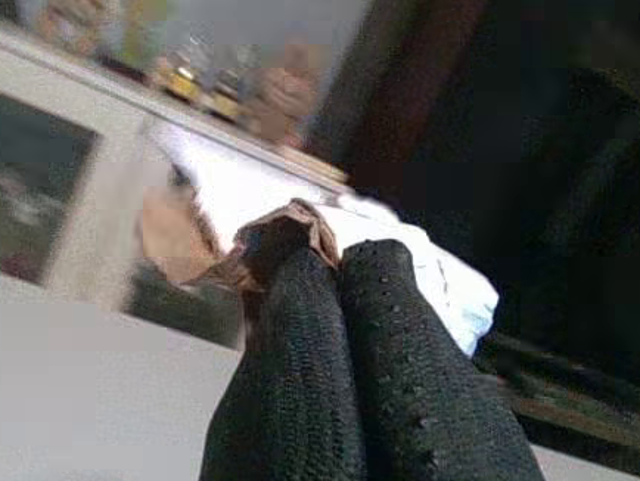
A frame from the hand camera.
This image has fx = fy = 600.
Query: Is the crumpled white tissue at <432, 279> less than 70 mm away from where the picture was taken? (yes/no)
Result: No.
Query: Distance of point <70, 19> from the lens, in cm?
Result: It's 105.1 cm away.
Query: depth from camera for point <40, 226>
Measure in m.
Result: Depth: 0.939 m.
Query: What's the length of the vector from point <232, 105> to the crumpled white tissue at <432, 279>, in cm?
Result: approx 113.6 cm
